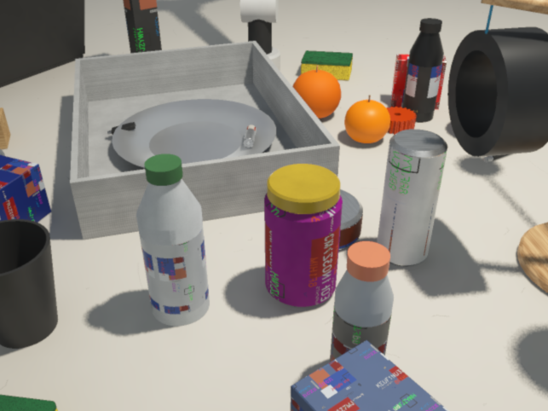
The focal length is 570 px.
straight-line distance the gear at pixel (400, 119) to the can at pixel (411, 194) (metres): 0.323
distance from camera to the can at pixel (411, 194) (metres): 0.542
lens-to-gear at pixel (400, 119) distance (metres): 0.839
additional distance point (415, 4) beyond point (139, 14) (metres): 0.479
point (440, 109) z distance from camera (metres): 0.917
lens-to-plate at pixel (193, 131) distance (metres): 0.841
